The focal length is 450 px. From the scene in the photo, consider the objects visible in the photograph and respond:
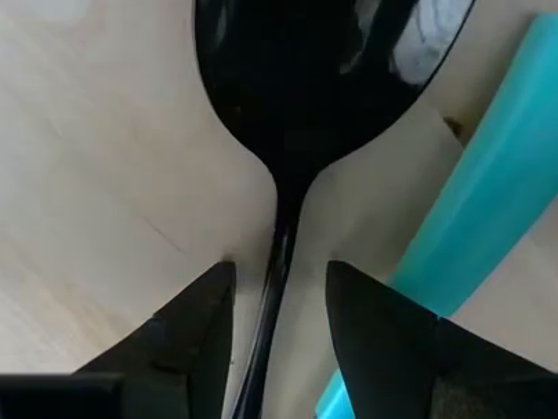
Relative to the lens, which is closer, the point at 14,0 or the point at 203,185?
the point at 14,0

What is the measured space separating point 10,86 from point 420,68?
8.2 centimetres

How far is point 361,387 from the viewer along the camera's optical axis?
86 millimetres

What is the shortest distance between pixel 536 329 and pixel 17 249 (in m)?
0.142

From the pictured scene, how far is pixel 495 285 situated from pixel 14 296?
125 millimetres

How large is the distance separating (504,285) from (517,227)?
28 mm

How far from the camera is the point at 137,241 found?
10.4cm

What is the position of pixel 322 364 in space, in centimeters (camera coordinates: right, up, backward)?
(1.2, -4.5, -13.1)

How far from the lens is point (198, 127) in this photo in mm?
93

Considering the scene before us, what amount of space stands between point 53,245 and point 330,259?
0.220ft

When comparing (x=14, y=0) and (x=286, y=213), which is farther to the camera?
(x=286, y=213)

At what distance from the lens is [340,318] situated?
95 millimetres

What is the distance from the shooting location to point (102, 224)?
0.100 m

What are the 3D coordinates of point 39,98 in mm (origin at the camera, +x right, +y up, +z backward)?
(-48, 22, -86)

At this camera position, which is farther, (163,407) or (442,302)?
(442,302)

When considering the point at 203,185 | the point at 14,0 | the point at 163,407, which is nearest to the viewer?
the point at 163,407

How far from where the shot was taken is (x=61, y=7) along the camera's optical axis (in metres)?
0.079

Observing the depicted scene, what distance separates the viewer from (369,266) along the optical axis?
0.117m

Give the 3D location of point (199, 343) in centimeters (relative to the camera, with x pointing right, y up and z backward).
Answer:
(-1.2, -1.9, -6.4)

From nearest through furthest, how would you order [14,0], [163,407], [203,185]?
[163,407]
[14,0]
[203,185]

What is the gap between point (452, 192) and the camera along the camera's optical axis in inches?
4.02

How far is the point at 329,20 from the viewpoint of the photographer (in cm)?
8.5

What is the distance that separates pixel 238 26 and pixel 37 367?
4.06 inches
